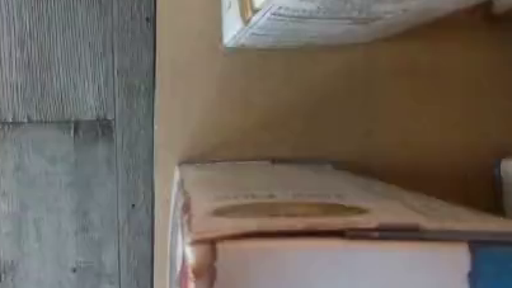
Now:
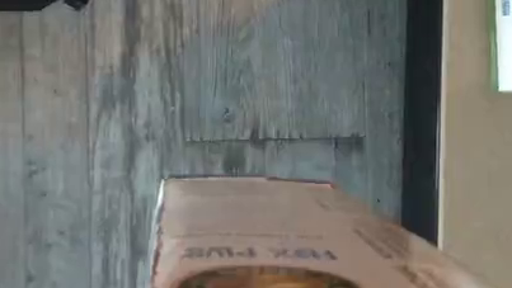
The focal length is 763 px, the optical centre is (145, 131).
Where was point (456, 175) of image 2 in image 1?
[171, 168]
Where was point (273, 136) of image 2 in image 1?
out of view
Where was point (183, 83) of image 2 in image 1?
out of view
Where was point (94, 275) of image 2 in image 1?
out of view
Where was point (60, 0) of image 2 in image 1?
out of view
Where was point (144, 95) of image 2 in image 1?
out of view
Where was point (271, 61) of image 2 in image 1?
out of view
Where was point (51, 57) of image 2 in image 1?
out of view
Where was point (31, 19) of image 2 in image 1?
out of view
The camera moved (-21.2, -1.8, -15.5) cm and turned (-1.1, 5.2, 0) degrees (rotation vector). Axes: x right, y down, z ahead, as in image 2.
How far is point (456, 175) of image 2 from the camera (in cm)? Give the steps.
In image 1: (171, 168)
Lens distortion: small
With the camera's turn undone = (171, 168) rotated by (1.1, -5.2, 0) degrees = (102, 153)
Disparity in x = 102 - 456 = -354 px
Pixels from centre = 102 - 145 = -43 px
Depth = (focal length * move right - pixels from centre * move ahead) / disparity = (763 * (-21.2) - (-43) * (-15.5)) / (-354) = (-16175.6 - 666.5) / (-354) = -16842.1 / (-354) = 47.6 cm
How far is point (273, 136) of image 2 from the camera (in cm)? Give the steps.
In image 1: out of view, so can't triangulate
Estimated depth ≈ 55.7 cm
